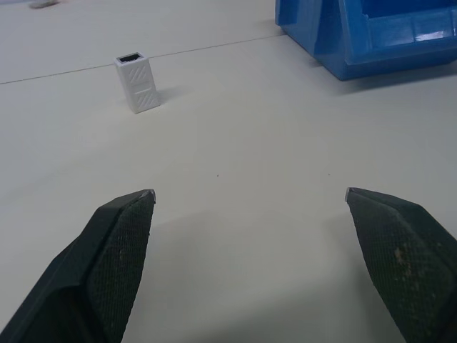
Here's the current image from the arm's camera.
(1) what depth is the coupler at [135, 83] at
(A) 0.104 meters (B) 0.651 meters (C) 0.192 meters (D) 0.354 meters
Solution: C
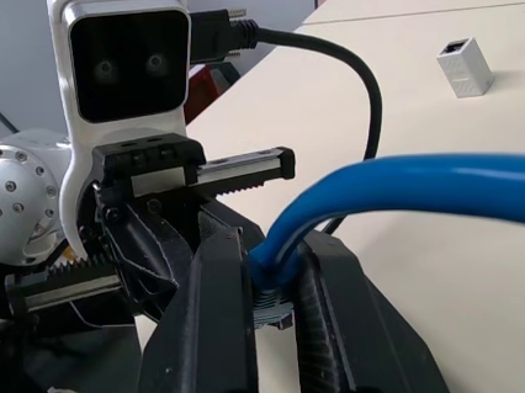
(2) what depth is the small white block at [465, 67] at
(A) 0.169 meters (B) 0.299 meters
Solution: B
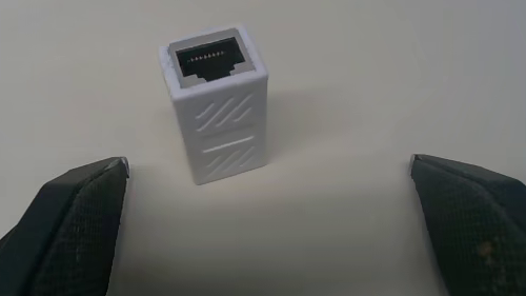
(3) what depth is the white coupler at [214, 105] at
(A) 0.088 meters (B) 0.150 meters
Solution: A
